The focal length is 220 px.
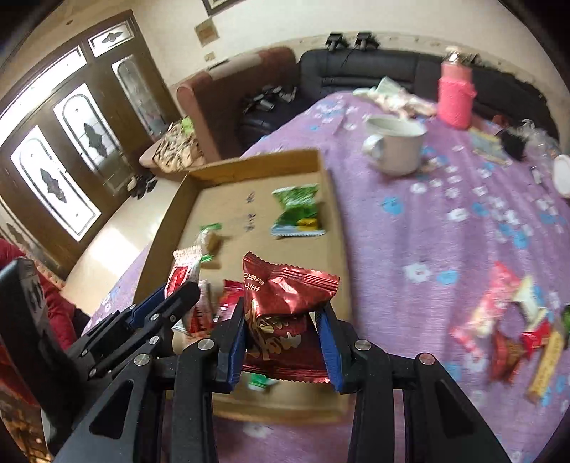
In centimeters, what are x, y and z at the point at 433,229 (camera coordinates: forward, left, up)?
(19.6, -16.5, 1.7)

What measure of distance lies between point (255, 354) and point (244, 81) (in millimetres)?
1475

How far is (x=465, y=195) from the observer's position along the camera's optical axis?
0.204 meters

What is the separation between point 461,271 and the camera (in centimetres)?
16.0

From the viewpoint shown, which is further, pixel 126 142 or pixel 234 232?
pixel 126 142

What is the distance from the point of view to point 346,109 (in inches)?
16.53

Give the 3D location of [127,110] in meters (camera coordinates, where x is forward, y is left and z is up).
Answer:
(1.892, 1.997, 1.759)

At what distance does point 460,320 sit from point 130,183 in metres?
3.166

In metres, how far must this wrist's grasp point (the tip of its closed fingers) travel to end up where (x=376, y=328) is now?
0.092

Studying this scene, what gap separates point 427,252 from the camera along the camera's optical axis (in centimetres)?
18.6

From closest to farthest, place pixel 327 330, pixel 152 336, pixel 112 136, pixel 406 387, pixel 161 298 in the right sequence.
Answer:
pixel 406 387 < pixel 327 330 < pixel 152 336 < pixel 161 298 < pixel 112 136

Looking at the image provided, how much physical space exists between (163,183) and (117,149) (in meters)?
0.912

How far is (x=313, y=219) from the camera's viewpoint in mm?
226

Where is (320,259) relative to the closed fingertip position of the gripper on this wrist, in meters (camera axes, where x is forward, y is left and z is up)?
(0.085, -0.037, 0.023)

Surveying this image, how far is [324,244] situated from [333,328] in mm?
143

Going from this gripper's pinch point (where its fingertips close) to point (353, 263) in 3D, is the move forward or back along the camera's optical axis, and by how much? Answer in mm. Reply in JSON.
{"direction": "forward", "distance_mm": 75}

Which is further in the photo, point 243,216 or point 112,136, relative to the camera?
point 112,136

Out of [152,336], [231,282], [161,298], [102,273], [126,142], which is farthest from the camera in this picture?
[126,142]

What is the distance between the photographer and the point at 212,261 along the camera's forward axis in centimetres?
24.0

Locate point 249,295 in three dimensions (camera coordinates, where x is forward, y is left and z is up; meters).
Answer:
(0.102, 0.015, -0.024)

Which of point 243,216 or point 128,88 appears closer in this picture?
point 243,216

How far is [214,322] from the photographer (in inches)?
7.17

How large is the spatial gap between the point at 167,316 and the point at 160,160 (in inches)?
81.37

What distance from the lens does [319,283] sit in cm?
10.5

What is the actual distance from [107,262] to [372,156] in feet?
7.964

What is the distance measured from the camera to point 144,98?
6.589ft

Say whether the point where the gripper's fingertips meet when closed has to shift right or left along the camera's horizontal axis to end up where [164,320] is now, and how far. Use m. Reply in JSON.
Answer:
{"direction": "left", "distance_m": 0.079}
